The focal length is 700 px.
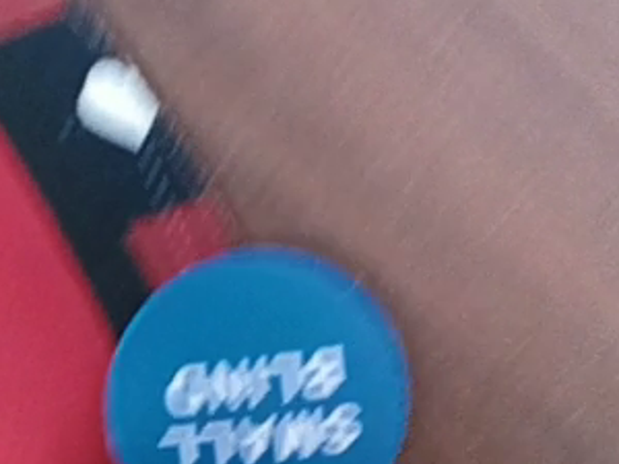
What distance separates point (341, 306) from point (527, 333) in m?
0.038

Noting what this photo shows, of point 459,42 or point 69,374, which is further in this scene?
point 459,42

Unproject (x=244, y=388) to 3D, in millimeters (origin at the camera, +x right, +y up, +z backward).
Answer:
(-10, -26, -112)

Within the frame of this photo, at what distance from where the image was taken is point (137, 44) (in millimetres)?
125

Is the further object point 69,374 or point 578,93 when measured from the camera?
point 578,93

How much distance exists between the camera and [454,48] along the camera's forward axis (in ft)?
0.444

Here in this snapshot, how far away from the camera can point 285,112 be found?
12.7 centimetres

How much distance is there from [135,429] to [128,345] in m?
0.014

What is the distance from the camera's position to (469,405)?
0.407 ft

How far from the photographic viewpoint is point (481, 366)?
12.6 cm

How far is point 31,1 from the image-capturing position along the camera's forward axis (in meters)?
0.120

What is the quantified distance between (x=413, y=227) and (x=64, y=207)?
0.062m

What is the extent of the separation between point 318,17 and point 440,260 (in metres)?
0.052

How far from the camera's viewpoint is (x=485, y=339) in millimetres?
126

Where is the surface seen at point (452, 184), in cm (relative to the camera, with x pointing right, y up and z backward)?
(2.7, 0.9, -13.0)

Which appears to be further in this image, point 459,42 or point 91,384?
point 459,42

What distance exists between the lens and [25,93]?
0.385ft

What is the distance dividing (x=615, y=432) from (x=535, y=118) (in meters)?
0.064

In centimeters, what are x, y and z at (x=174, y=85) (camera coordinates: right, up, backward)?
(-2.4, 2.7, -12.5)

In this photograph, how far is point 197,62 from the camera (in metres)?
0.126

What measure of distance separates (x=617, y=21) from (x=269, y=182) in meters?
0.088
